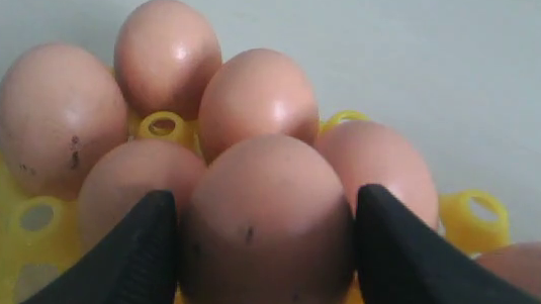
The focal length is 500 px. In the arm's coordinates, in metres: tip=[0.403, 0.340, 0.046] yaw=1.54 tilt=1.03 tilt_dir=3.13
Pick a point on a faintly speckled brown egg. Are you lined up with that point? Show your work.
Faintly speckled brown egg: pixel (266, 263)
Where the gripper would land, going straight down: (264, 226)
Offset right in the image ≈ 0.000 m
Offset up in the image ≈ -0.014 m
Image right, in the arm's axes = (cos(yaw), sin(yaw)) = (cos(1.54), sin(1.54)) = (0.031, 1.000)
Image up, in the arm's axes = (-sin(yaw), cos(yaw)) = (-1.000, 0.031)
Move = offset right × image right + offset up × image up = 0.000 × (0.031, 1.000) + (-0.014) × (-1.000, 0.031) = (0.014, 0.000) m
Target = tip + move = (0.403, 0.340) + (0.014, 0.000) = (0.417, 0.340) m
Distance to move = √(0.014² + 0.000²) = 0.014 m
Lined up (within 0.02 m)? 0.014 < 0.02, so yes
